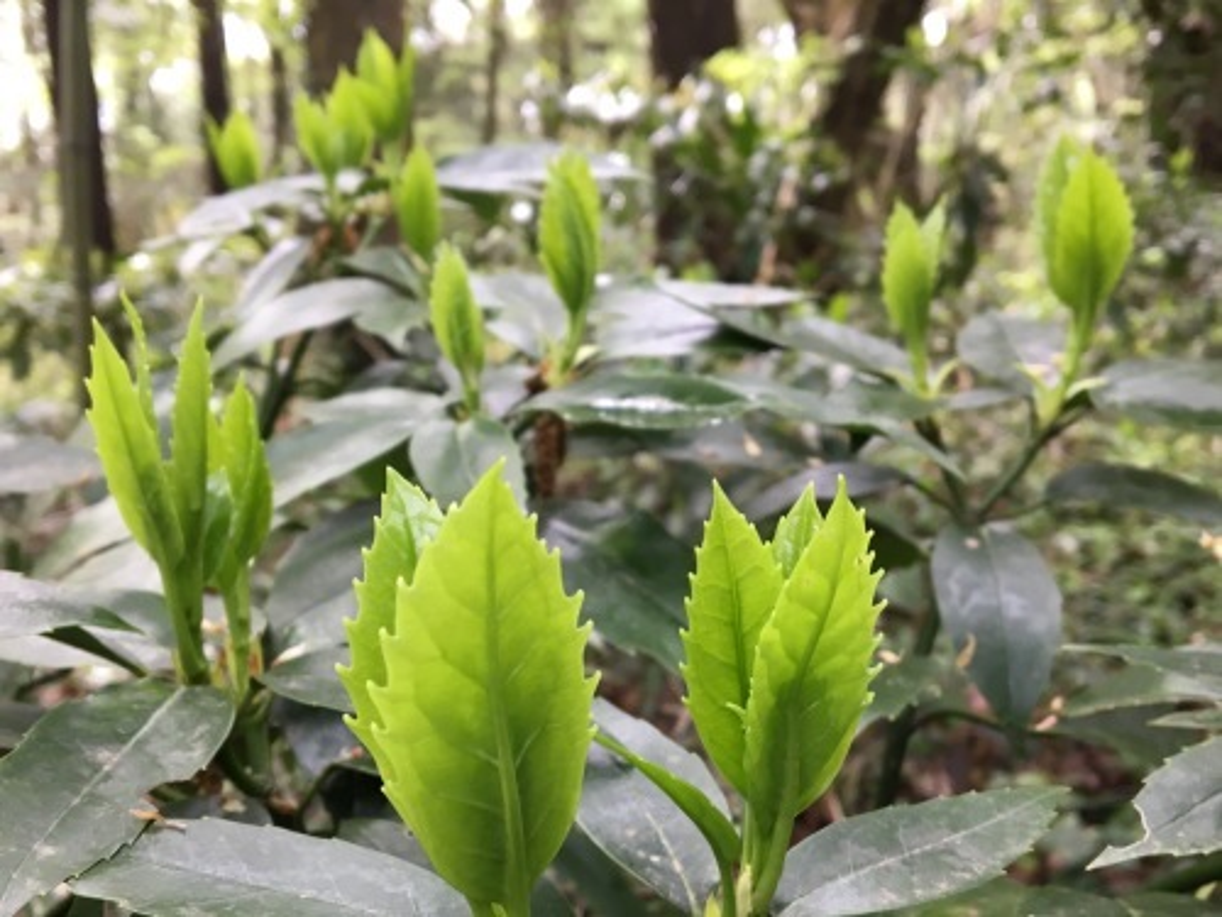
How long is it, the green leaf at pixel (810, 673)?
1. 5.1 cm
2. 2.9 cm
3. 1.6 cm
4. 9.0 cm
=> 4
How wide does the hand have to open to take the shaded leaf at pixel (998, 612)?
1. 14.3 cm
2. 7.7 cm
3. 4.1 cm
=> 3
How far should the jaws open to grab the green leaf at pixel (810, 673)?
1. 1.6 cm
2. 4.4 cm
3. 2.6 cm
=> 3
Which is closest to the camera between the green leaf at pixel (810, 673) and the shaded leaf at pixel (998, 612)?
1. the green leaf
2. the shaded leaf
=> 1
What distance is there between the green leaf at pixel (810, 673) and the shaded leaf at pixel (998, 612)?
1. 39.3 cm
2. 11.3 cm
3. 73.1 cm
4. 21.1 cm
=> 4
